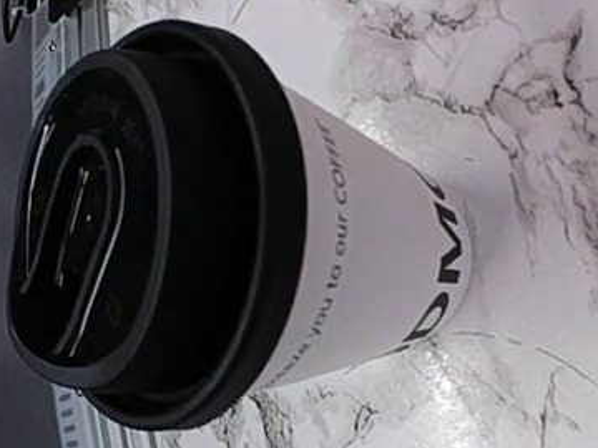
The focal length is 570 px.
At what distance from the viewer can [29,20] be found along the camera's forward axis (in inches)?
19.36

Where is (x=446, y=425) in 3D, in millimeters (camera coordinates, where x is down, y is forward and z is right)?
(68, 182, 50)

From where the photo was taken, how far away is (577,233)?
16.3 cm

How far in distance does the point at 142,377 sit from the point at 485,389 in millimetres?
121

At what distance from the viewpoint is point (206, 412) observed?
3.99 inches

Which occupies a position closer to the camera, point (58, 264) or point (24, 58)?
point (58, 264)

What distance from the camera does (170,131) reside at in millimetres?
93

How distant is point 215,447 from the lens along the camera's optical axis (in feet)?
0.825

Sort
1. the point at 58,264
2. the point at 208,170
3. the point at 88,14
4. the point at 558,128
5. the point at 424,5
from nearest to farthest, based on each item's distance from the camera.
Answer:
the point at 208,170 → the point at 58,264 → the point at 558,128 → the point at 424,5 → the point at 88,14

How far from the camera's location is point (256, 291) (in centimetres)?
9.3

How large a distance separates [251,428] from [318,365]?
0.127m

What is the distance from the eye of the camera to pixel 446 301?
0.172 m

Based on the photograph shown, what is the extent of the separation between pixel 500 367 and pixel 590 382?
0.100ft

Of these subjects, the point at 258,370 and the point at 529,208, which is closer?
the point at 258,370

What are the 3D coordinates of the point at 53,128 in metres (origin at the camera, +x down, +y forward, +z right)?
(-0.022, 0.119, -0.054)

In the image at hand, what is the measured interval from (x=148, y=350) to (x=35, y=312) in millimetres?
42

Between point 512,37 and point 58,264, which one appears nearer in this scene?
point 58,264

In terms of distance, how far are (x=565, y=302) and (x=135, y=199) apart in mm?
131

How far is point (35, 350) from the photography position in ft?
0.364

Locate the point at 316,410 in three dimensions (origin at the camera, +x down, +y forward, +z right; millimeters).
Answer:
(73, 218, 7)

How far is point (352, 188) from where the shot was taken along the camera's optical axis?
122 millimetres

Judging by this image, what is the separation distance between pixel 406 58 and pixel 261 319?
0.149m

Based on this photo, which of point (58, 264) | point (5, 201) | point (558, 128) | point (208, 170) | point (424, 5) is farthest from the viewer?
point (5, 201)
